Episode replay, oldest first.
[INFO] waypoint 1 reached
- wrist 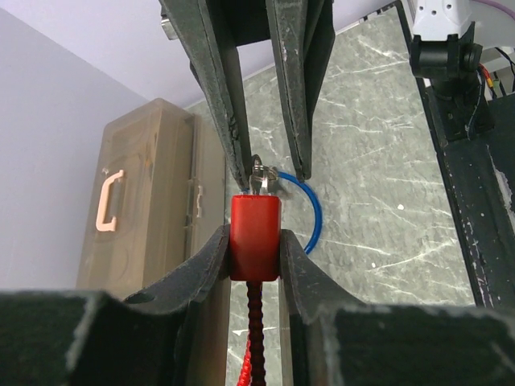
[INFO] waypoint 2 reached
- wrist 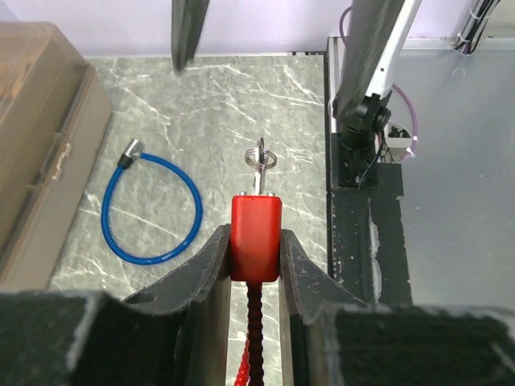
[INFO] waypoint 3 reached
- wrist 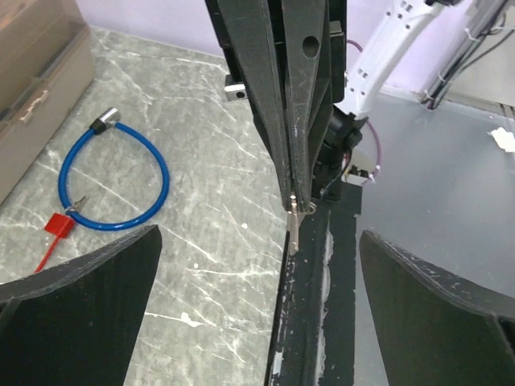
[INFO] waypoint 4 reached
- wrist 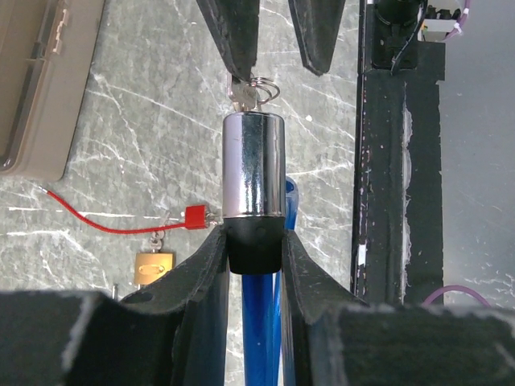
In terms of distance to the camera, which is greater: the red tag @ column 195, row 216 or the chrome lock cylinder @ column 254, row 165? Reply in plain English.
Between the red tag @ column 195, row 216 and the chrome lock cylinder @ column 254, row 165, the more distant from the lens is the red tag.
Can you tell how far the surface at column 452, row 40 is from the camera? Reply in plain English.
The camera sees the surface at column 452, row 40 at a depth of 536 millimetres.
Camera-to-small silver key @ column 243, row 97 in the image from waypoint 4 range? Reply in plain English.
Seen from the camera, the small silver key @ column 243, row 97 in the image from waypoint 4 lies at a depth of 136 millimetres.
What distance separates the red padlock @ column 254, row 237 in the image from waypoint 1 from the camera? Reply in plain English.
The distance from the camera to the red padlock @ column 254, row 237 in the image from waypoint 1 comes out to 122 millimetres.
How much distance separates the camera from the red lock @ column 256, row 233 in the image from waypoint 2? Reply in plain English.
The range from the camera to the red lock @ column 256, row 233 in the image from waypoint 2 is 122 millimetres.
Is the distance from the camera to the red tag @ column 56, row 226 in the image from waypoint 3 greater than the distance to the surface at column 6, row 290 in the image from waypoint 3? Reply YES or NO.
YES
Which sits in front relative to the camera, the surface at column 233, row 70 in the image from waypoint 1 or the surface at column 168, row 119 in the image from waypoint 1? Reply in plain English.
Between the surface at column 233, row 70 in the image from waypoint 1 and the surface at column 168, row 119 in the image from waypoint 1, the one closer to the camera is the surface at column 233, row 70 in the image from waypoint 1.
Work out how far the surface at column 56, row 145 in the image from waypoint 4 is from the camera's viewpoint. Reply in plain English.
The photo places the surface at column 56, row 145 in the image from waypoint 4 at a depth of 539 millimetres.
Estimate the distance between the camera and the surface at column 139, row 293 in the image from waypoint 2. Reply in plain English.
The distance between the lens and the surface at column 139, row 293 in the image from waypoint 2 is 76 millimetres.
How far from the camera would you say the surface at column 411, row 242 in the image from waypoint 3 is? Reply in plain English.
The camera is separated from the surface at column 411, row 242 in the image from waypoint 3 by 626 millimetres.
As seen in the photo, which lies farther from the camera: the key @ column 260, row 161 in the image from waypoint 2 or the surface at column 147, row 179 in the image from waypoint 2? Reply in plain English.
Between the key @ column 260, row 161 in the image from waypoint 2 and the surface at column 147, row 179 in the image from waypoint 2, the greater distance from the camera belongs to the surface at column 147, row 179 in the image from waypoint 2.
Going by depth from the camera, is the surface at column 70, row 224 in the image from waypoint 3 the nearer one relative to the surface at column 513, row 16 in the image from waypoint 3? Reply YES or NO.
YES
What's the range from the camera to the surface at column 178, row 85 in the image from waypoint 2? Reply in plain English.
The surface at column 178, row 85 in the image from waypoint 2 lies at roughly 773 millimetres from the camera.
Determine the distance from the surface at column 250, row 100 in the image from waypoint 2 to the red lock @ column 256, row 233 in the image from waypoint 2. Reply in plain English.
Between the surface at column 250, row 100 in the image from waypoint 2 and the red lock @ column 256, row 233 in the image from waypoint 2, the distance is 643 millimetres.
